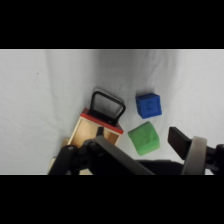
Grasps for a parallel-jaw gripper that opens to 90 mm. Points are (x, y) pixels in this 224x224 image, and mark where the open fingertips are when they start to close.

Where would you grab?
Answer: [[137, 117], [158, 93]]

